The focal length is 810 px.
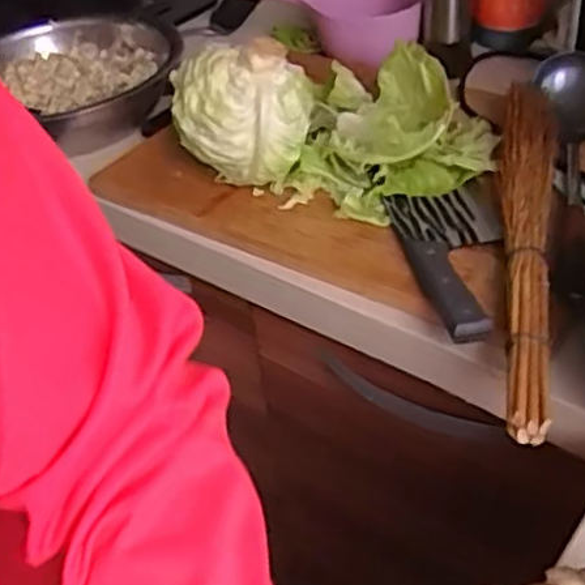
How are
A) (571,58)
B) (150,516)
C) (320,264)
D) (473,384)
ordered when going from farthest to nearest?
(571,58), (320,264), (473,384), (150,516)

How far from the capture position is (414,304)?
2.185 ft

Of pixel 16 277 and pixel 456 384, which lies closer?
pixel 16 277

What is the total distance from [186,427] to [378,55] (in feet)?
2.605

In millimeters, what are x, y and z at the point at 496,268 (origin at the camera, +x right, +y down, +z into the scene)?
(169, -20, 668)

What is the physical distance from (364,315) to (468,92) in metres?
0.370

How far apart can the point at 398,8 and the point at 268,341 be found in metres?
0.452

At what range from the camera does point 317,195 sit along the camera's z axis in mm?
780

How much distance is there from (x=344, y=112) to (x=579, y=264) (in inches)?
12.03

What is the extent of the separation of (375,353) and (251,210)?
0.629 ft

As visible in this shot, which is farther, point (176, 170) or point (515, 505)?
point (176, 170)

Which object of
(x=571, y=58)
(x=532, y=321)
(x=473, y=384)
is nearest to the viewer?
(x=532, y=321)

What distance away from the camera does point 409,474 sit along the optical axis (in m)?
0.861

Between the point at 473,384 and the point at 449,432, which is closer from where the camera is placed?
the point at 473,384

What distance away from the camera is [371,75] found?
961mm

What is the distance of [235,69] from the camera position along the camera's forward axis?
740 mm

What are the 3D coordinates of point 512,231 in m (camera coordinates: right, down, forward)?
(0.180, -0.050, 0.660)

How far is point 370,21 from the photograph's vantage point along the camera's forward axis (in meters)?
0.989

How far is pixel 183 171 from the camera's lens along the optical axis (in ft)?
2.745

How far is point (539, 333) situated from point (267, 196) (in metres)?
0.321

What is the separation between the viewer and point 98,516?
0.956 feet

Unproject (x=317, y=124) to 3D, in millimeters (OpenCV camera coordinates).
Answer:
(28, -179, 864)

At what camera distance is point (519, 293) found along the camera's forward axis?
61.4cm
